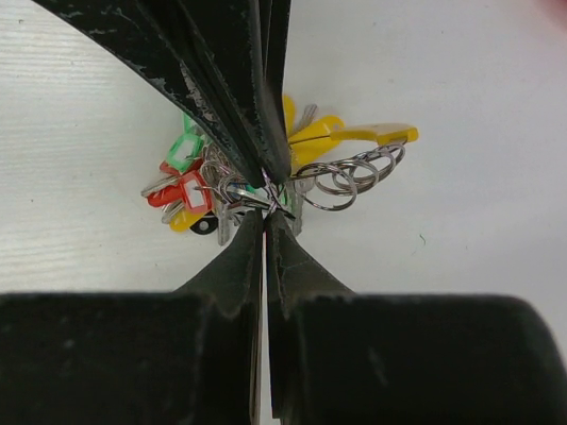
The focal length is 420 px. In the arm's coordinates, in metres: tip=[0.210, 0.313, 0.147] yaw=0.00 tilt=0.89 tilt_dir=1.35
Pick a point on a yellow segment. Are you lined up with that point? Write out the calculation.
Yellow segment: pixel (184, 220)
Spot straight below the gripper: (216, 192)
Gap right in the image ≈ -0.022 m
Gap up in the image ≈ -0.016 m
Image right, in the arm's axes = (cos(yaw), sin(yaw)) = (cos(0.00), sin(0.00)) = (1.000, 0.000)
Image up, in the arm's axes = (-sin(yaw), cos(yaw)) = (0.000, 1.000)
Move = gap right × image right + gap up × image up = -0.022 × (1.000, 0.000) + (-0.016) × (0.000, 1.000) = (-0.022, -0.016) m
New position = tip + move = (0.210, 0.313) + (-0.022, -0.016) = (0.188, 0.297) m
Distance to move = √((-0.022)² + (-0.016)²) = 0.027 m
Lined up (within 0.02 m)? 0.027 ≥ 0.02, so no
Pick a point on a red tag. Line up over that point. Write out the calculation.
Red tag: pixel (170, 193)
Spot straight below the gripper: (216, 192)
Gap right in the image ≈ -0.030 m
Gap up in the image ≈ 0.001 m
Image right, in the arm's axes = (cos(yaw), sin(yaw)) = (cos(0.00), sin(0.00)) = (1.000, 0.000)
Image up, in the arm's axes = (-sin(yaw), cos(yaw)) = (0.000, 1.000)
Move = gap right × image right + gap up × image up = -0.030 × (1.000, 0.000) + 0.001 × (0.000, 1.000) = (-0.030, 0.001) m
New position = tip + move = (0.210, 0.313) + (-0.030, 0.001) = (0.180, 0.314) m
Distance to move = √((-0.030)² + 0.001²) = 0.030 m
Lined up before the move (within 0.02 m)? 0.030 ≥ 0.02, so no
